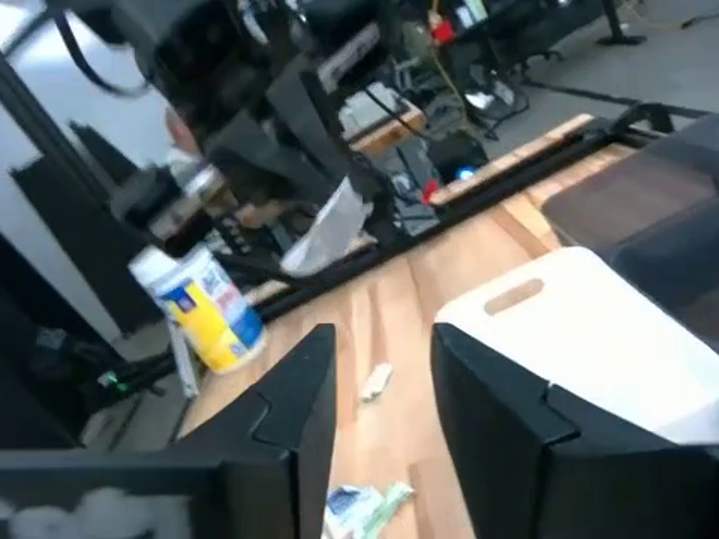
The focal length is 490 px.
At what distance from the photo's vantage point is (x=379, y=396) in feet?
1.686

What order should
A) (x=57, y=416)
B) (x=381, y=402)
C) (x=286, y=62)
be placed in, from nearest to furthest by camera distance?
(x=286, y=62)
(x=381, y=402)
(x=57, y=416)

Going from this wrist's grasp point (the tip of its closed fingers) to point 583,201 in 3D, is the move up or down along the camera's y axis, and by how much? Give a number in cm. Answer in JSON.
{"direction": "up", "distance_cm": 8.7}

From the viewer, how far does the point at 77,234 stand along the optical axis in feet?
11.949

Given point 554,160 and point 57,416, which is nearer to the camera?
point 554,160

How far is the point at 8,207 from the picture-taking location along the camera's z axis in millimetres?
3524

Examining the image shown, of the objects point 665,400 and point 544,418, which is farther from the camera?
point 665,400

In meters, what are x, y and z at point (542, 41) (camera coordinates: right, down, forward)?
(1.535, -1.914, 4.078)

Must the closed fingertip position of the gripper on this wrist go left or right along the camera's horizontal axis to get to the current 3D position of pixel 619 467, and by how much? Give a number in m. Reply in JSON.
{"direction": "right", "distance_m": 0.017}

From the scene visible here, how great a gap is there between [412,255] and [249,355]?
11.48 inches

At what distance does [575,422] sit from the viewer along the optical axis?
2.51 inches

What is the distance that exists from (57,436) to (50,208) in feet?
5.618

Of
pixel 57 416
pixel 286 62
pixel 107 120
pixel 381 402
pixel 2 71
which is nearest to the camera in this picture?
pixel 286 62

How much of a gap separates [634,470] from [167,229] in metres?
0.258

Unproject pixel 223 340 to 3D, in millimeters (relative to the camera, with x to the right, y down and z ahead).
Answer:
(-199, 104, 711)

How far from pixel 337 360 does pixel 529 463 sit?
22.04 inches

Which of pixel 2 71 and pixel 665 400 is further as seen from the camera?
pixel 2 71

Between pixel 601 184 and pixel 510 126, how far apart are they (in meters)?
3.342

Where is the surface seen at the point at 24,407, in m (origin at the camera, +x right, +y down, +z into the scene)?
(-1.900, 0.787, 2.701)

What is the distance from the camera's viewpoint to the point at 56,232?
3644 mm

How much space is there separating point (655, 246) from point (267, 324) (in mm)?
599

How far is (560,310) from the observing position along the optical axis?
432 mm

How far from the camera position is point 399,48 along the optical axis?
0.956 feet

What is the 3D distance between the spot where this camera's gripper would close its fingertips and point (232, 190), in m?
0.200

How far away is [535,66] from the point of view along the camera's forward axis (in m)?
4.515

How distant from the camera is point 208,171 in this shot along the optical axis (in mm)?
265

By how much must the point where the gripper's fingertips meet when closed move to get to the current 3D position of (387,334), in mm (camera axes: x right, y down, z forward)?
(26, 63, 496)
